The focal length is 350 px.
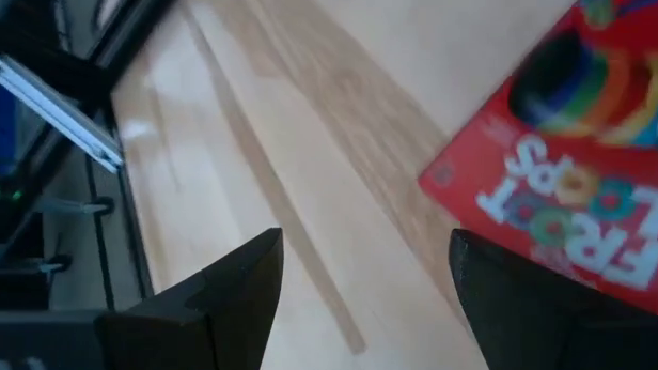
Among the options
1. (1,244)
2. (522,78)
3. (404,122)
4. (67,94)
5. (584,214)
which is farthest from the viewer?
(1,244)

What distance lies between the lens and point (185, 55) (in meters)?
0.319

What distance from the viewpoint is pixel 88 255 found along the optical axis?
6.794 ft

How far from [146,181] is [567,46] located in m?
0.313

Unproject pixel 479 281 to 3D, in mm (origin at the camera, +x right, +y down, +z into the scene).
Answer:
(38, 24, 86)

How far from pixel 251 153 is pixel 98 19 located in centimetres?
36.2

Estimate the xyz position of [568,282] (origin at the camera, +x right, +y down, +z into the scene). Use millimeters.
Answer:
(48, 20, 68)

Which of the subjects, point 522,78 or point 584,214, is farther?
point 522,78

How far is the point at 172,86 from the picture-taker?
319mm

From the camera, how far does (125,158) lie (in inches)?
13.38

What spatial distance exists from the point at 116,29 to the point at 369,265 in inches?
15.58

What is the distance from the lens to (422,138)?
0.169 m

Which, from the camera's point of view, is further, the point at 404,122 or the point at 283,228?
the point at 283,228

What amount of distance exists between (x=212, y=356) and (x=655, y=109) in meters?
0.154

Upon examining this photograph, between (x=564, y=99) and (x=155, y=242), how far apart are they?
28.6 cm

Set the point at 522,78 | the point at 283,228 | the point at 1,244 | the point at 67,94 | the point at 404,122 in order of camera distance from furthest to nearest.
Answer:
the point at 1,244, the point at 67,94, the point at 283,228, the point at 404,122, the point at 522,78

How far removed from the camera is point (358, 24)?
209mm

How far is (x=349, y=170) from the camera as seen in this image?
0.189m

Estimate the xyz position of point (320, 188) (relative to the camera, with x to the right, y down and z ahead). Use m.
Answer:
(-0.005, 0.002, 0.198)

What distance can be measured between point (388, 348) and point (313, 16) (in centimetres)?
20.6

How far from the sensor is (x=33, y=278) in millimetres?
2107

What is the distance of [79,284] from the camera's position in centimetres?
205.3
